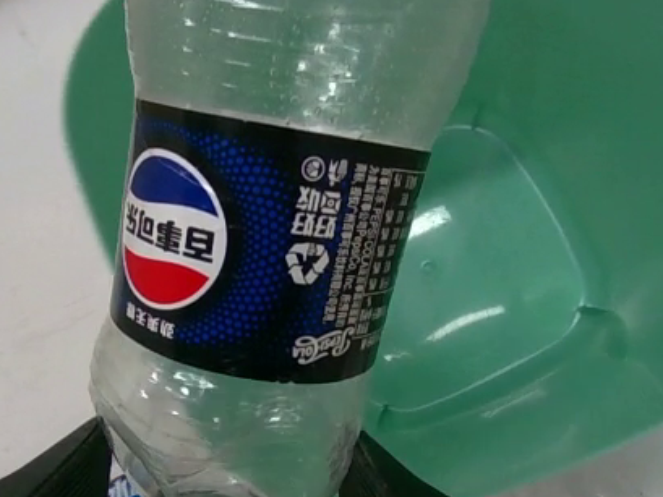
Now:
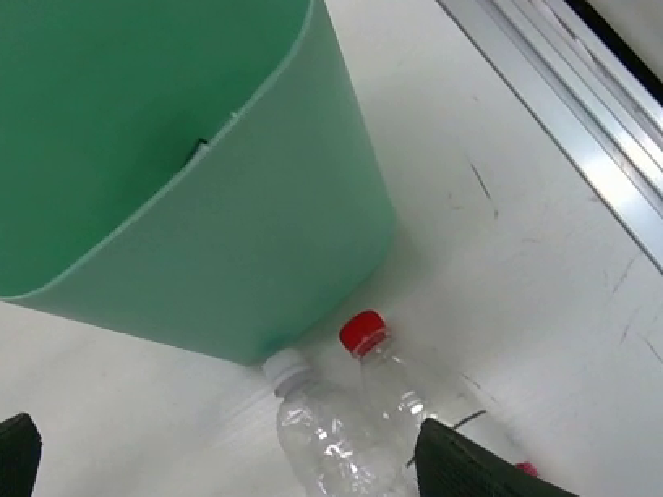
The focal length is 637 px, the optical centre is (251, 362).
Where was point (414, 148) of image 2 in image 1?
hidden
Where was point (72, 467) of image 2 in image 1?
hidden
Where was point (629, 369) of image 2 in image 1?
out of view
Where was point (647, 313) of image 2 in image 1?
out of view
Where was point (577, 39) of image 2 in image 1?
out of view
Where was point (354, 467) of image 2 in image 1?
out of view
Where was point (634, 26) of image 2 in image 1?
out of view
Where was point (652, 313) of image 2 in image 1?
out of view
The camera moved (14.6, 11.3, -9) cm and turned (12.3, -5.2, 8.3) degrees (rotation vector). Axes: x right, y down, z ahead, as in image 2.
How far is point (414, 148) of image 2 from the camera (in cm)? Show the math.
In image 1: hidden, so can't triangulate
Estimated depth ≈ 48.0 cm
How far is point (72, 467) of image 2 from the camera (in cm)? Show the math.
In image 1: hidden, so can't triangulate
Estimated depth ≈ 55.1 cm
